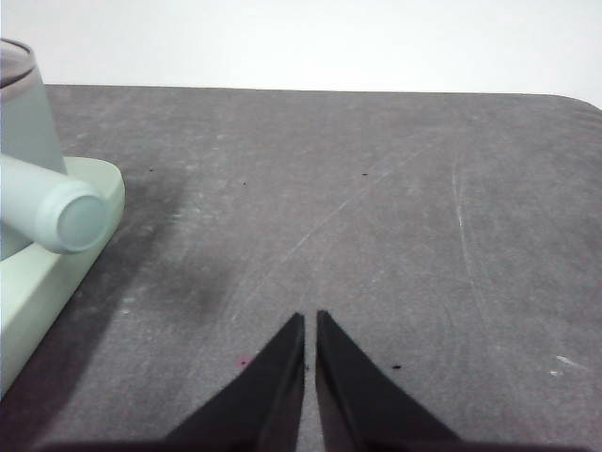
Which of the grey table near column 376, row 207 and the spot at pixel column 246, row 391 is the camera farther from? The grey table near column 376, row 207.
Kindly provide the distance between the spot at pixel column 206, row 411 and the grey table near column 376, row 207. Approximately 0.334 meters.
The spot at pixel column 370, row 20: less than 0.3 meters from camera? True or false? False.
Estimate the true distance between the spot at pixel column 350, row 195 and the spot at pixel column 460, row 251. Approximately 0.118 meters.
